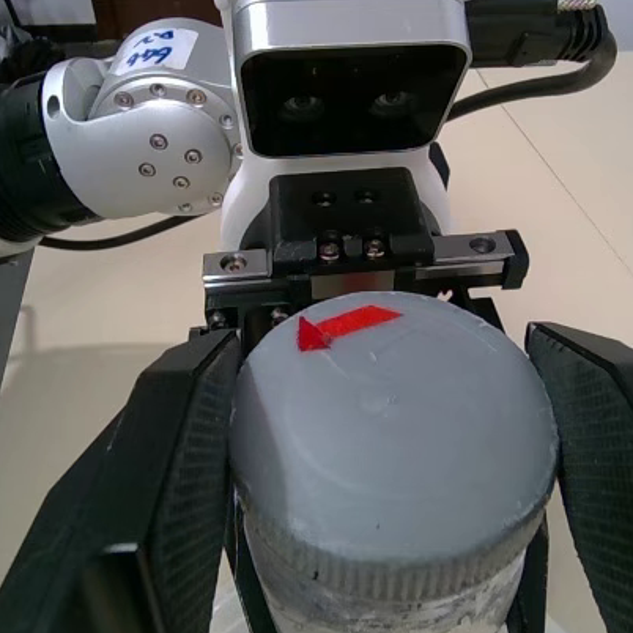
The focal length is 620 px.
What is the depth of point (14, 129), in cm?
21.3
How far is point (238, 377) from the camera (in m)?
0.099
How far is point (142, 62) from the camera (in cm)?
20.2
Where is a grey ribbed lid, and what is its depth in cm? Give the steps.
Location: (389, 433)
Edge pixels: (232, 446), (556, 446)
Apparent span = 556 − 232 = 324 px
Physical span ≈ 4.6 cm
Depth = focal length × physical span ÷ apparent span = 620 × 4.6 ÷ 324 = 8.8 cm
